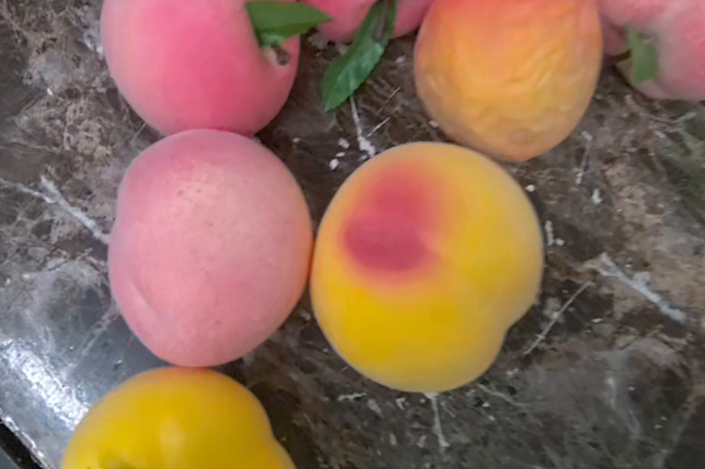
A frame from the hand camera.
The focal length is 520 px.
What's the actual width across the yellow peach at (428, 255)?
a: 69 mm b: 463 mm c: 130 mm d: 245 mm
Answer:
a: 69 mm
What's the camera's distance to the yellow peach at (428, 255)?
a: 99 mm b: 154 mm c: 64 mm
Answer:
b: 154 mm
